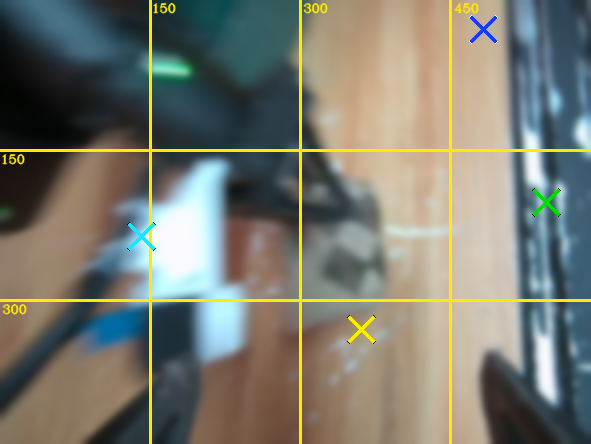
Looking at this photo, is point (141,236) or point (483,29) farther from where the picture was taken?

Point (483,29)

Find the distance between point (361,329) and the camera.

About 21.9cm

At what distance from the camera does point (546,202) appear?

About 17.5cm

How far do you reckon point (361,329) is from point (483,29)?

About 24.1cm

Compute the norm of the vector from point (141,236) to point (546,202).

About 24.3cm

